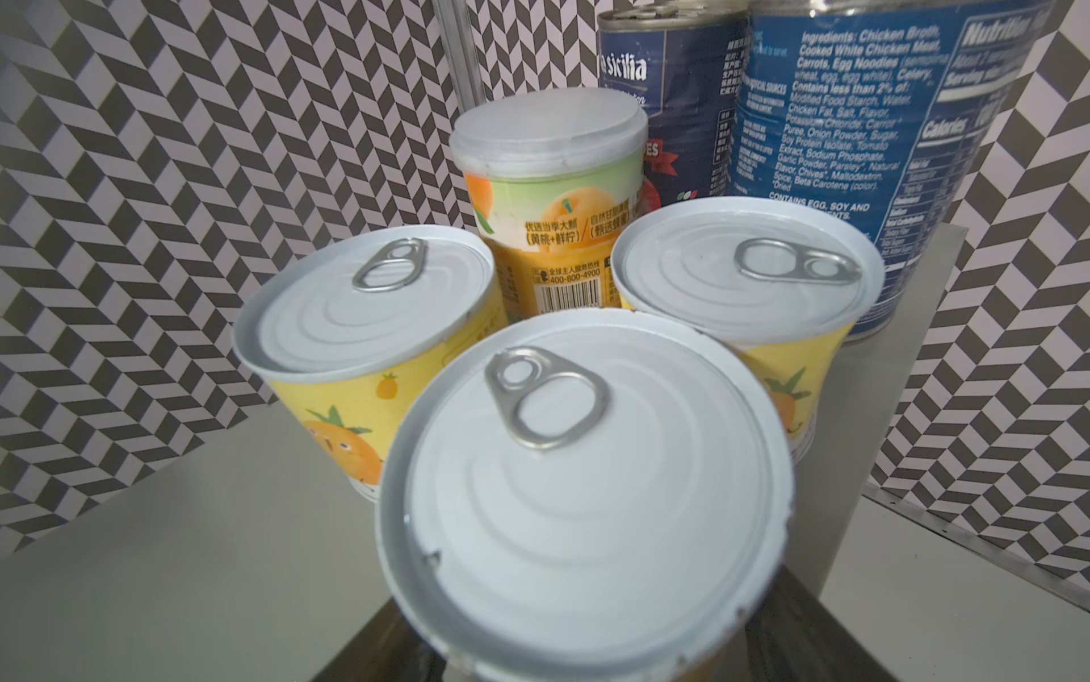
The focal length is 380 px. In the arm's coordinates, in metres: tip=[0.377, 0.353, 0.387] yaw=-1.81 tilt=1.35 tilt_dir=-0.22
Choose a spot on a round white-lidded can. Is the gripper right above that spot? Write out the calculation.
Round white-lidded can: at (588, 479)
Going straight down, the gripper lands at: (584, 580)
Gap right in the picture ≈ 0.004 m
Gap up in the picture ≈ -0.001 m
Picture right, in the arm's axes = (cos(yaw), sin(yaw)) = (cos(-1.81), sin(-1.81)) = (-0.237, -0.972)
Picture up, in the arm's axes = (-sin(yaw), cos(yaw)) = (0.972, -0.237)
Move = gap right × picture right + gap up × picture up = 0.004 × (-0.237, -0.972) + (-0.001) × (0.972, -0.237) = (-0.002, -0.004) m
New position = tip + move = (0.377, 0.353) + (-0.002, -0.004) = (0.375, 0.349) m
Distance to move = √((-0.002)² + (-0.004)²) = 0.004 m
Lined up (within 0.02 m)? 0.004 < 0.02, so yes
